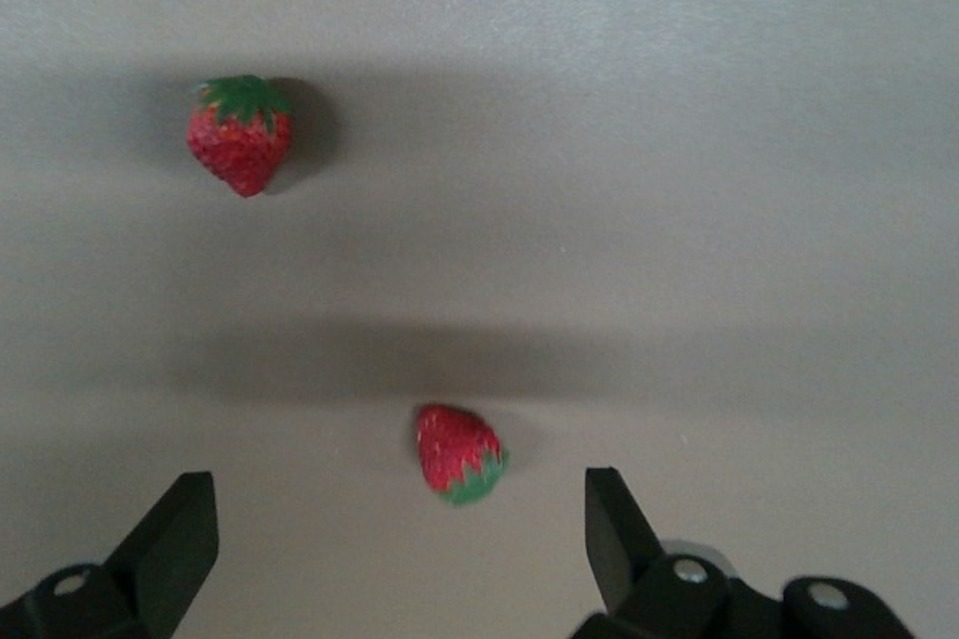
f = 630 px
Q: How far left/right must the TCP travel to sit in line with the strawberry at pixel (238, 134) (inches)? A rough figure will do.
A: left: 2 in
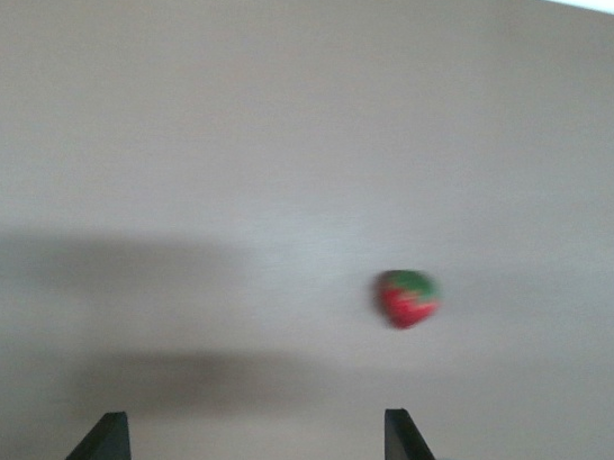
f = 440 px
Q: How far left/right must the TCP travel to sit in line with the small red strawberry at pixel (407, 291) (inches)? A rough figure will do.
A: right: 3 in
